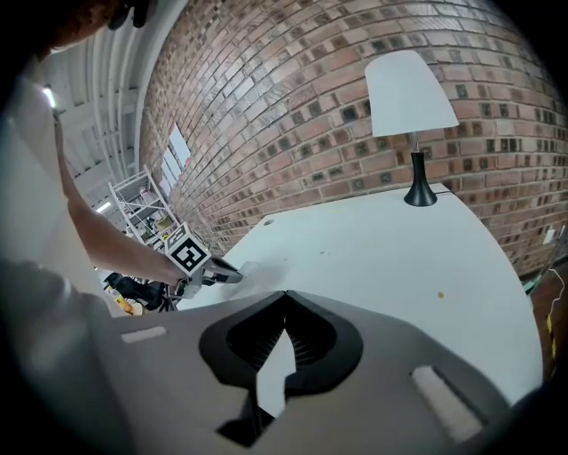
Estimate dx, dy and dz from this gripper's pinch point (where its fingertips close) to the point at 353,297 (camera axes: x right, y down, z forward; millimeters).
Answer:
(116, 59, 78)

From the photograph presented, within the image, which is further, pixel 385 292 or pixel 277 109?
pixel 277 109

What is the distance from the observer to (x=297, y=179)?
55.2 centimetres

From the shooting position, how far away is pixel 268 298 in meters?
0.091

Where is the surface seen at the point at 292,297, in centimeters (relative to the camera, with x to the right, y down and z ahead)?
(0.6, 5.2, 9.2)

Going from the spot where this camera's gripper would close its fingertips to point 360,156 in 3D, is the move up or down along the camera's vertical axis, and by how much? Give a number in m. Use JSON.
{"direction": "up", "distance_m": 0.289}

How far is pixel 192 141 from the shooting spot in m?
0.699

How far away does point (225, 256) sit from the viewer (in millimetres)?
527

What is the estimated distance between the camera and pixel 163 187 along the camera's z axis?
1391mm

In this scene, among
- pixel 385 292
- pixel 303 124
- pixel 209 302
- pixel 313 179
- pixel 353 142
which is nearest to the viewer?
pixel 385 292

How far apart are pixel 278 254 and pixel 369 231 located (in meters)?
0.251

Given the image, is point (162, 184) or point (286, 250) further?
point (162, 184)

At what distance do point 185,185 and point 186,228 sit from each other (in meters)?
1.165

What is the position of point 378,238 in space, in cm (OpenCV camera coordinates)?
(20.6, 2.6, 25.9)

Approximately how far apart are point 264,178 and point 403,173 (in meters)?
0.569

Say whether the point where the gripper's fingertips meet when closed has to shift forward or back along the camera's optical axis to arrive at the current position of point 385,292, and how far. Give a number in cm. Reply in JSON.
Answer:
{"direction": "forward", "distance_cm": 5.6}

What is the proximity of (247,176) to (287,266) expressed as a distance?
541 mm

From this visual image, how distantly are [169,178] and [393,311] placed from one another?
1.834 meters

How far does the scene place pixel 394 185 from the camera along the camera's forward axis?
379 mm

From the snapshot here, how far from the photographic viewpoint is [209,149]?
0.676 meters

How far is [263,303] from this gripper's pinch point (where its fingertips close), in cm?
2.5

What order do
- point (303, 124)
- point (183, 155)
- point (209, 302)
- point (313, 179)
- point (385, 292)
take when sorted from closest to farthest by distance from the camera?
1. point (385, 292)
2. point (209, 302)
3. point (303, 124)
4. point (313, 179)
5. point (183, 155)

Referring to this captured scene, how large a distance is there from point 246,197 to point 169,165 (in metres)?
1.041

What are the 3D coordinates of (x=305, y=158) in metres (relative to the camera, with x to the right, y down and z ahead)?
(0.081, -0.263, 0.482)

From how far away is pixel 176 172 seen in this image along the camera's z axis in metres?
1.010

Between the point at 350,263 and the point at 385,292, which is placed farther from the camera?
the point at 350,263

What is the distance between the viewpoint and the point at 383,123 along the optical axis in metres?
0.204
